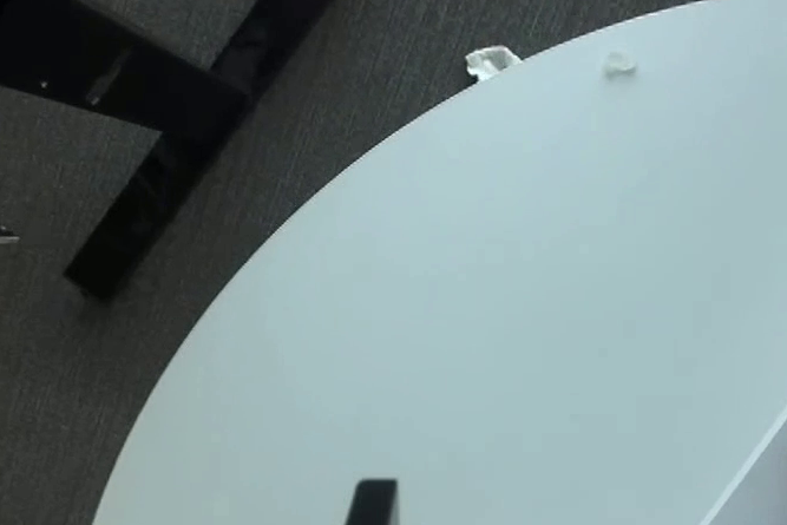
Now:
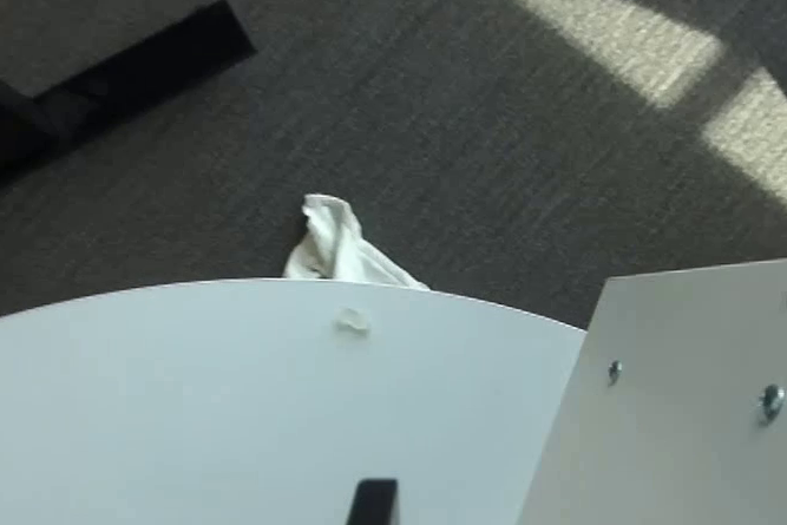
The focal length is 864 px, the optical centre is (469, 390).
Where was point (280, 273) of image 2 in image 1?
hidden
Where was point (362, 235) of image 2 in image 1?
hidden
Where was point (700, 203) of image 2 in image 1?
out of view
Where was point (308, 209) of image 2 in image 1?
[472, 69]
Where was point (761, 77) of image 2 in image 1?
out of view
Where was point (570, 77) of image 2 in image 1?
out of view
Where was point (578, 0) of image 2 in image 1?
out of view
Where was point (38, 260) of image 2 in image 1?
[264, 213]
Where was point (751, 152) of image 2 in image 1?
out of view
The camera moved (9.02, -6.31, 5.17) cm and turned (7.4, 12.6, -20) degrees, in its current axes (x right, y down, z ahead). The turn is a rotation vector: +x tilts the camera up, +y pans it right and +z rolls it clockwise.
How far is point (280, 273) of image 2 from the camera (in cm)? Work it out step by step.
In image 1: hidden, so can't triangulate
Depth ~ 124.5 cm
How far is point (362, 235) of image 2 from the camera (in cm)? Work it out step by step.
In image 1: hidden, so can't triangulate
Depth ~ 126.4 cm
